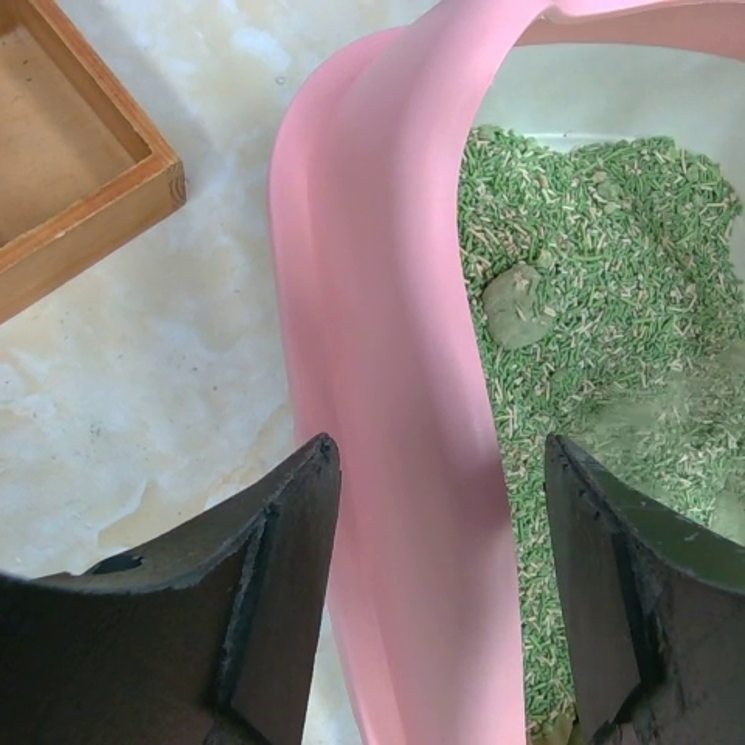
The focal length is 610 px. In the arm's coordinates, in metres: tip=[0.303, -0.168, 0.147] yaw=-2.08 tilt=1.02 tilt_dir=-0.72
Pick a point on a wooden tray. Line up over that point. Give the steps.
Wooden tray: at (53, 169)
Where the gripper would land: (443, 451)
Error right in the picture ≈ -0.124 m
Error up in the picture ≈ 0.109 m
Picture right, in the arm's axes = (cos(yaw), sin(yaw)) = (cos(-2.08), sin(-2.08)) = (-0.487, -0.873)
Picture up, in the arm's axes = (-sin(yaw), cos(yaw)) = (0.873, -0.487)
Move = error right × picture right + error up × picture up = -0.124 × (-0.487, -0.873) + 0.109 × (0.873, -0.487) = (0.156, 0.055) m
Goal = tip + move = (0.303, -0.168) + (0.156, 0.055) = (0.459, -0.113) m
Distance to move = √(0.156² + 0.055²) = 0.165 m
Lined up already (within 0.02 m)? 0.165 ≥ 0.02, so no
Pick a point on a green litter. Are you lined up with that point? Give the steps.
Green litter: at (620, 225)
Where the gripper would land: (443, 451)
Error right in the picture ≈ 0.133 m
Error up in the picture ≈ 0.113 m
Picture right, in the arm's axes = (cos(yaw), sin(yaw)) = (cos(-2.08), sin(-2.08)) = (-0.487, -0.873)
Picture up, in the arm's axes = (-sin(yaw), cos(yaw)) = (0.873, -0.487)
Move = error right × picture right + error up × picture up = 0.133 × (-0.487, -0.873) + 0.113 × (0.873, -0.487) = (0.034, -0.171) m
Goal = tip + move = (0.303, -0.168) + (0.034, -0.171) = (0.337, -0.339) m
Distance to move = √(0.034² + (-0.171)²) = 0.174 m
Lined up (within 0.02 m)? 0.174 ≥ 0.02, so no
